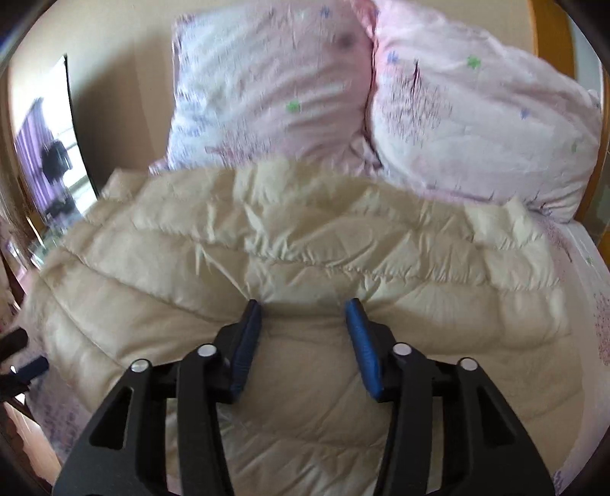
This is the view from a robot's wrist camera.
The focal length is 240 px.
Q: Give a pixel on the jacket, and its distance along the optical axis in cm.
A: 305,237, 14 centimeters
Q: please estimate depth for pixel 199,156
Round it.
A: Maybe 38 centimeters.
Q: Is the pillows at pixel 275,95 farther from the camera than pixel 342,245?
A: Yes.
